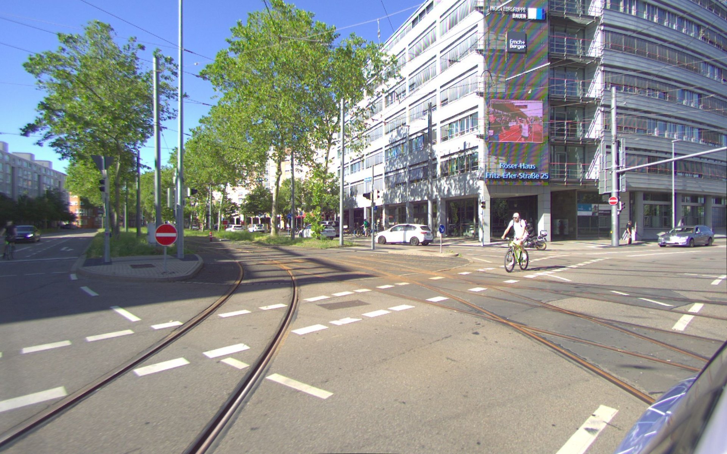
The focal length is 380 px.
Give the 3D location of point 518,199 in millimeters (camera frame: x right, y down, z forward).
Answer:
(16858, -2304, 39547)

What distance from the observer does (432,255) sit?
56.6 ft

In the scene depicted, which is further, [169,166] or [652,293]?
[169,166]

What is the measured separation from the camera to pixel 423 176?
3891cm

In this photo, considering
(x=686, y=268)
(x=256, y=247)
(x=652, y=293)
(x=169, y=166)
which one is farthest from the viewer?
(x=169, y=166)

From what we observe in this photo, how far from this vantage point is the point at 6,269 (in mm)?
12757

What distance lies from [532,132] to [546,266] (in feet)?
64.7

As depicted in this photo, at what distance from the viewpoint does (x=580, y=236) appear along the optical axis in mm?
32945

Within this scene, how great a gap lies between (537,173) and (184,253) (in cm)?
2537

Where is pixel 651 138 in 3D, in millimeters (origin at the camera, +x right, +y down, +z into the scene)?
(25254, -7024, 32443)

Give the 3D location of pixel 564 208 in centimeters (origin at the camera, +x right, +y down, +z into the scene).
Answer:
(1870, -127, 3413)

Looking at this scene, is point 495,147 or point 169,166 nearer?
point 495,147

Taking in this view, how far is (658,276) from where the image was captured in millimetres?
10522

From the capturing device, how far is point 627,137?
31.5 meters

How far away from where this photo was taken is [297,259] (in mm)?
15845

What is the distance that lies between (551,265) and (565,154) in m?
24.1

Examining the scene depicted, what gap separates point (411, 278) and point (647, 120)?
111 ft

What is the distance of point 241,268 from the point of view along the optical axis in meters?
12.7

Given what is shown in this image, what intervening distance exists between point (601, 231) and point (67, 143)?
46135mm

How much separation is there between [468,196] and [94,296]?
32.3 m

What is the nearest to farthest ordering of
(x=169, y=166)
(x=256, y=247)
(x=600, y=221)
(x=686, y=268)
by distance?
(x=686, y=268)
(x=256, y=247)
(x=600, y=221)
(x=169, y=166)

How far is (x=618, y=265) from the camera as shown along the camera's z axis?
1311 cm
